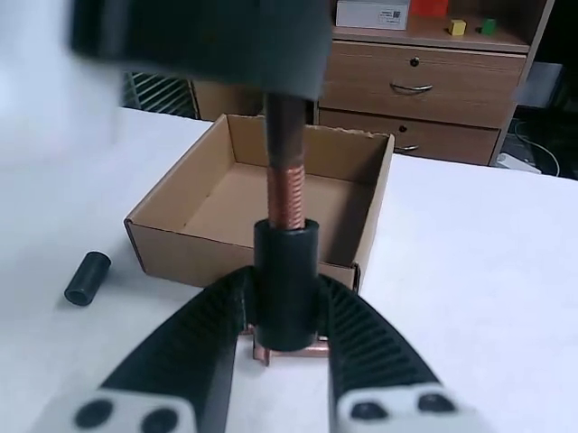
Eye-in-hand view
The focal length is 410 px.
Camera's view: is leftward or rightward the way to push the black cylindrical sleeve at (x=286, y=280) so it ends up touching the loose black sleeve at (x=87, y=279)? Leftward
Someone behind the camera is looking at the black cylindrical sleeve at (x=286, y=280). Which way should they turn their head to see the loose black sleeve at (x=87, y=279), right or left? Left
If pixel size alone were used to judge real size, would that method overestimate or underestimate the loose black sleeve at (x=87, y=279) relative to the black cylindrical sleeve at (x=286, y=280)? Underestimate
